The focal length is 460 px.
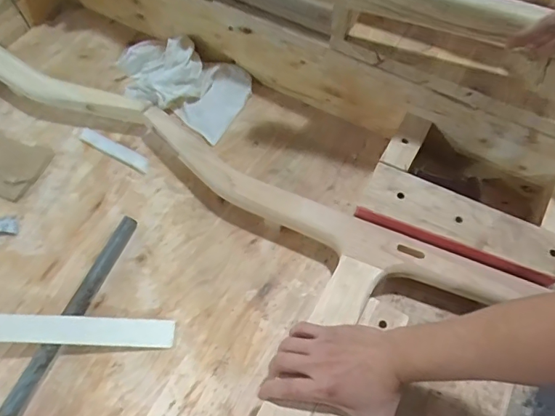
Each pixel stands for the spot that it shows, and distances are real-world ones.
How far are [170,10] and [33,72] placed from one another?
231mm

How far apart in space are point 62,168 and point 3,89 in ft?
0.620

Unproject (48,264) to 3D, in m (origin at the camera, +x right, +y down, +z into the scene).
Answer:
(-0.312, 0.077, 0.627)

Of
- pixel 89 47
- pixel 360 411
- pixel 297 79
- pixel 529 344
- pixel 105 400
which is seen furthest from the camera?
pixel 89 47

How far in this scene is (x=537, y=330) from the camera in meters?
0.355

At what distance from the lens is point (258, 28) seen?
64.9cm

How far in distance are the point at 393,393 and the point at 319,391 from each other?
74mm

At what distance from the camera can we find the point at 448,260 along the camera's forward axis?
561 millimetres

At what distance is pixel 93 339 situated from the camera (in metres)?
0.559

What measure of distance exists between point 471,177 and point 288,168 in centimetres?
26.0

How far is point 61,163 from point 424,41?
54.3cm

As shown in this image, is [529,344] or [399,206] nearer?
[529,344]

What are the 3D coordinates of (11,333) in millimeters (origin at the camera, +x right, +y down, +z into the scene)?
(-313, 148, 544)

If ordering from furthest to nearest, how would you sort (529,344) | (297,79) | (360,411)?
(297,79), (360,411), (529,344)

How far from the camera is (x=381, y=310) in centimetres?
53.4

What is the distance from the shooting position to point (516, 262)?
0.546 meters

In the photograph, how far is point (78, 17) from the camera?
0.821 metres

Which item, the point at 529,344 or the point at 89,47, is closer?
the point at 529,344

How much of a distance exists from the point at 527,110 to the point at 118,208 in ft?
1.781

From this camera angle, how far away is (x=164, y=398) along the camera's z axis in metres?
0.545

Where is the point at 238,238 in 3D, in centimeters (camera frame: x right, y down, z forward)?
(-5.4, 4.2, 63.7)

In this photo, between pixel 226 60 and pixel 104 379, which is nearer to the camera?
pixel 104 379

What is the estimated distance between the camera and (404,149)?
61.2cm
